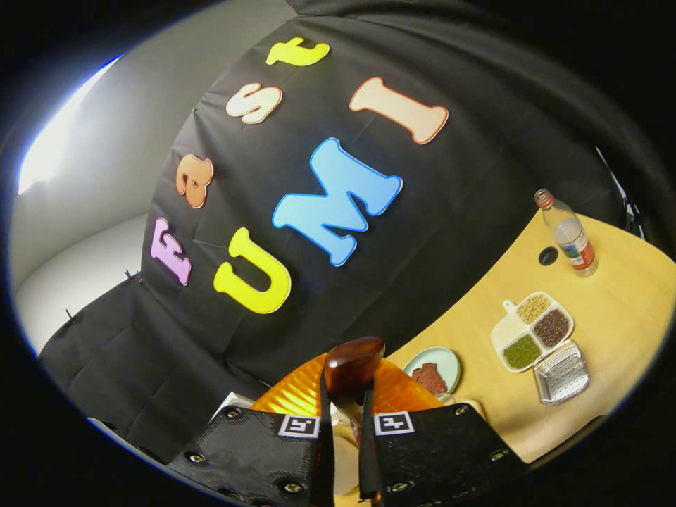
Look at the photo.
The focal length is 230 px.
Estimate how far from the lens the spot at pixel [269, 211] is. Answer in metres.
0.709 metres
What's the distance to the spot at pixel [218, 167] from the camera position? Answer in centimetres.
71.1 centimetres
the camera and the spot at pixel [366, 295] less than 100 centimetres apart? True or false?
True
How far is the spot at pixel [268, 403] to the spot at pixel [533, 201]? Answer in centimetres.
80.7 centimetres
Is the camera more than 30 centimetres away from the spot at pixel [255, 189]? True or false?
True
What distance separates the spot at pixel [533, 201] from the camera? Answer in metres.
0.493 metres
